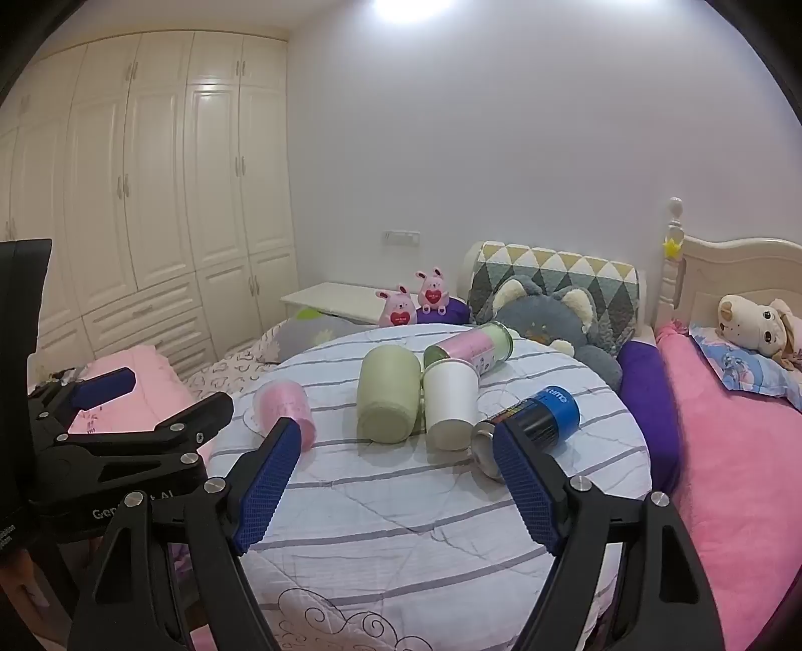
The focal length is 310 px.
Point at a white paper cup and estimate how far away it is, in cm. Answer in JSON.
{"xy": [449, 380], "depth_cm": 34.0}
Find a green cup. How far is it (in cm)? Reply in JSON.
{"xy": [388, 394], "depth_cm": 32.7}
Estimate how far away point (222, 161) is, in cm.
147.8
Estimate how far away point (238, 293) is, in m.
1.861
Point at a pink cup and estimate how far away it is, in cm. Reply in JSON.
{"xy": [279, 398], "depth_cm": 32.2}
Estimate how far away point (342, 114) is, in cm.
145.4
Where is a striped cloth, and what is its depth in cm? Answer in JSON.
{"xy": [385, 546], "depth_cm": 21.6}
